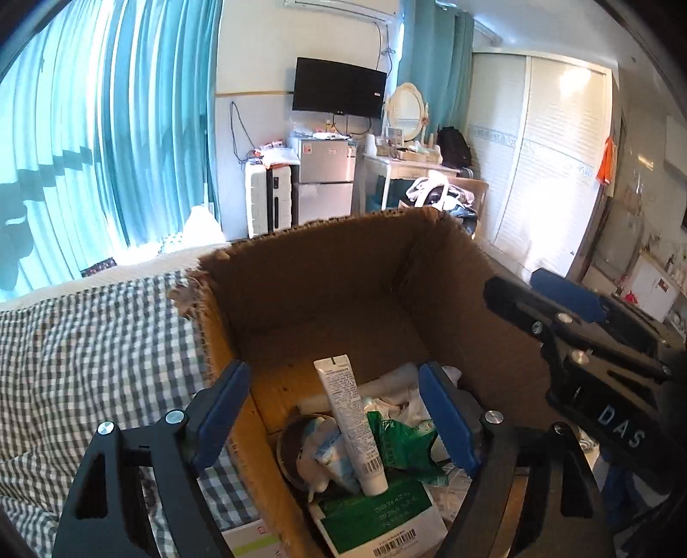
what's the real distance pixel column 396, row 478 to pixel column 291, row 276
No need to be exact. Looks like 0.2 meters.
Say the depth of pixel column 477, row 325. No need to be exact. About 0.2 meters.
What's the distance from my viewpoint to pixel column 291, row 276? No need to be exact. It's about 0.2 meters away.
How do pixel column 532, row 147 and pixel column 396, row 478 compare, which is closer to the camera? Closer: pixel column 396, row 478
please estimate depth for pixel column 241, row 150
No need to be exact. It's roughly 1.6 meters from the lens.
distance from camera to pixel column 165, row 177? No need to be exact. It's 1.6 meters away.
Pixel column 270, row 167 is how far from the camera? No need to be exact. Close to 1.4 meters.
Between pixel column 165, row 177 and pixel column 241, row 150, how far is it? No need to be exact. About 0.6 meters apart.
